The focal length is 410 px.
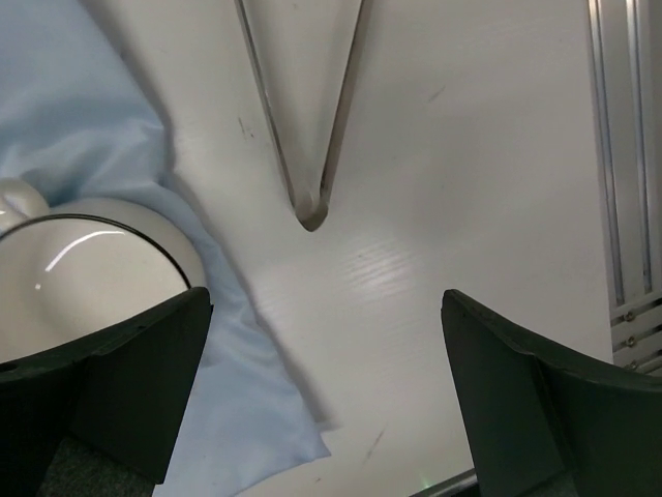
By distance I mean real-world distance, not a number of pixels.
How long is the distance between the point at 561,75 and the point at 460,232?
0.124m

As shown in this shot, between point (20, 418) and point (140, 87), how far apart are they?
0.193 meters

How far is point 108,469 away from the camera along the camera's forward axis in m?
0.086

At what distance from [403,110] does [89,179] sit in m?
0.186

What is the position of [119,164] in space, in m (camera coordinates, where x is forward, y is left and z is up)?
(0.218, 0.120, 0.044)

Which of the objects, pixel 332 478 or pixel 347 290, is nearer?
pixel 347 290

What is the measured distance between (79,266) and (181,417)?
0.138 metres

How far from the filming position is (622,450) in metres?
0.056

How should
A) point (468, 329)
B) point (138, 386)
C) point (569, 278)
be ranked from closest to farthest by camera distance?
point (138, 386) < point (468, 329) < point (569, 278)

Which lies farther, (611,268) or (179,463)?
(611,268)

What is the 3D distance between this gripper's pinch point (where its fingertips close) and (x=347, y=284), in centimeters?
13.4

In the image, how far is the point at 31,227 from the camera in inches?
7.31

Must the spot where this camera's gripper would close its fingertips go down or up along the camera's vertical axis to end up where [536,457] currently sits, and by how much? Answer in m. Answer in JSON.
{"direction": "down", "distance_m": 0.022}

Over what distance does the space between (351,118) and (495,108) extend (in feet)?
0.324

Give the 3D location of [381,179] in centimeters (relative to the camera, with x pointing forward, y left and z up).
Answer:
(26.5, -2.7, 4.3)

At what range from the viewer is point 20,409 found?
0.063 metres

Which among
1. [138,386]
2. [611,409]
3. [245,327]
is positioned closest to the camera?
[611,409]

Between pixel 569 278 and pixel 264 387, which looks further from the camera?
pixel 569 278

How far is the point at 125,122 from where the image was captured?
0.700 ft

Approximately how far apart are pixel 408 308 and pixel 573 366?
22.0cm

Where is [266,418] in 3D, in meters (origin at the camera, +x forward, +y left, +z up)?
(0.288, 0.053, -0.123)

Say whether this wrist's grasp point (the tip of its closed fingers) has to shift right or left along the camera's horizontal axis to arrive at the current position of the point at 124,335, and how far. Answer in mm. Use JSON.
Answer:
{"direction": "left", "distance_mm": 46}

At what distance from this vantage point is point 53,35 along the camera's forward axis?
7.54 inches

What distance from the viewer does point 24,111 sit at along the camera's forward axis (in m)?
0.200

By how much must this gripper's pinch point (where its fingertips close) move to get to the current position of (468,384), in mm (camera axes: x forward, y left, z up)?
(-30, -43, -22)

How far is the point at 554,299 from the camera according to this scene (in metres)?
0.325

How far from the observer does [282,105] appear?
0.784ft
